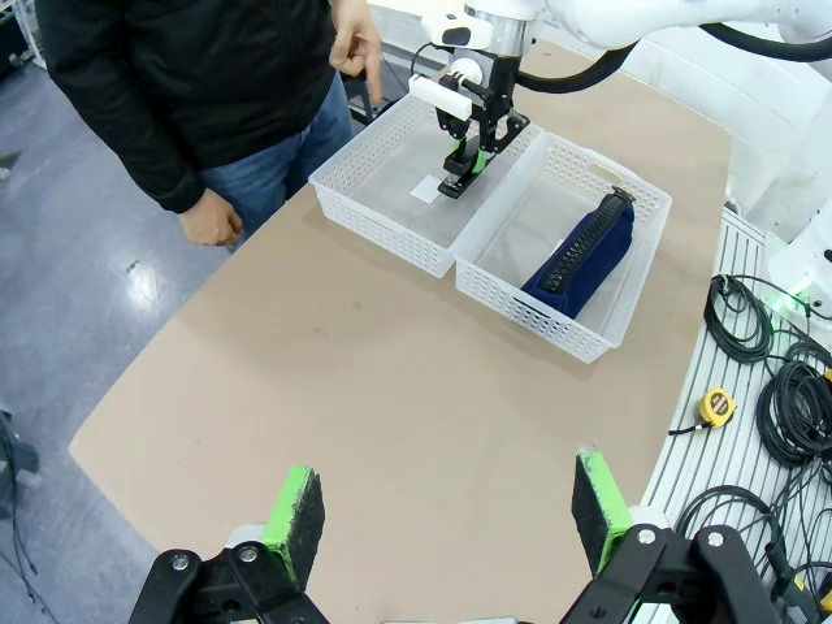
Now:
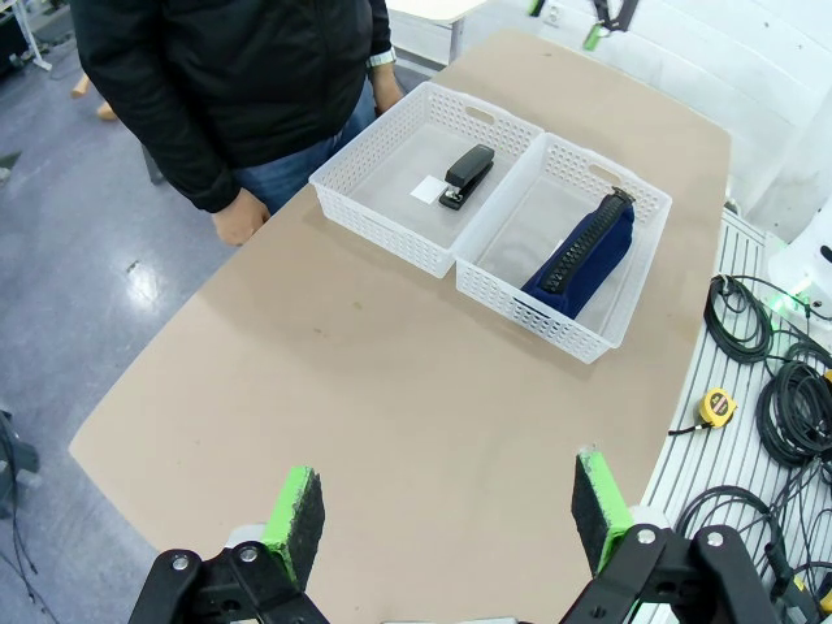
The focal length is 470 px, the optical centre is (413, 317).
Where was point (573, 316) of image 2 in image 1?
[573, 316]
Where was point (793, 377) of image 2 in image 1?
[793, 377]
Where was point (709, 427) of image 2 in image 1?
[709, 426]
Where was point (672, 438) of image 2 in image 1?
[672, 438]
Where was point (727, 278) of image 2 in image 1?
[727, 278]
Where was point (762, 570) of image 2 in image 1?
[762, 569]
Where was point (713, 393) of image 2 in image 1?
[713, 392]
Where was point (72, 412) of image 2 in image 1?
[72, 412]
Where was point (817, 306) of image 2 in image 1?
[817, 305]
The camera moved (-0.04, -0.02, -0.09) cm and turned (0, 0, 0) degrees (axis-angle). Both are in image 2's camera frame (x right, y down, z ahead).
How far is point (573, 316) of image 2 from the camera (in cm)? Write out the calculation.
In image 1: (573, 316)
Lens distortion: small
With the camera's turn undone = (573, 316) rotated by (0, 0, 0) degrees = (573, 316)
Parallax in x = 573 − 573 = 0 px, too small to triangulate
Estimated depth ≈ 56.1 cm
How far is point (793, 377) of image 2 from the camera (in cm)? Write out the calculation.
In image 1: (793, 377)
Lens distortion: too large to triangulate
Estimated depth ≈ 65.9 cm
